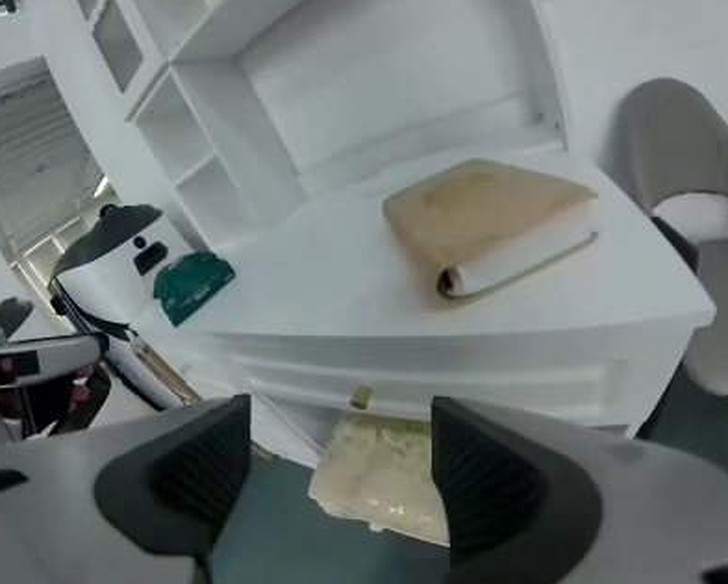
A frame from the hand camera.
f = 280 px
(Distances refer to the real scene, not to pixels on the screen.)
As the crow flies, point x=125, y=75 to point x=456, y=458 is 109.1 cm.
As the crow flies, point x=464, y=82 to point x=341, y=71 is 31.2 cm.
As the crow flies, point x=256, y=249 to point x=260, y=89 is 51.5 cm.
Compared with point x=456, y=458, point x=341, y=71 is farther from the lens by 51.7 cm.
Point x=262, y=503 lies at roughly 87.9 cm from the camera.
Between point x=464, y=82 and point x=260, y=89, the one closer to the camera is point x=464, y=82.
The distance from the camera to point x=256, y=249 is 63.8 cm.
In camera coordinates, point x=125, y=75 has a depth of 50.7 cm.
